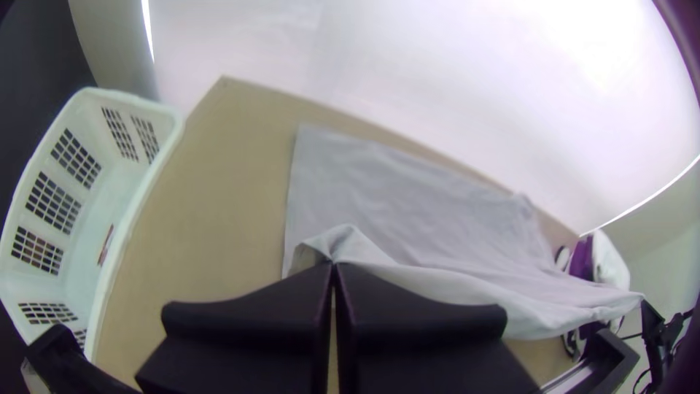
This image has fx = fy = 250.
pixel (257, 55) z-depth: 0.512 metres
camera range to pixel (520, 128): 0.466 metres
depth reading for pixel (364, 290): 0.064 metres
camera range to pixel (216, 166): 0.361 metres
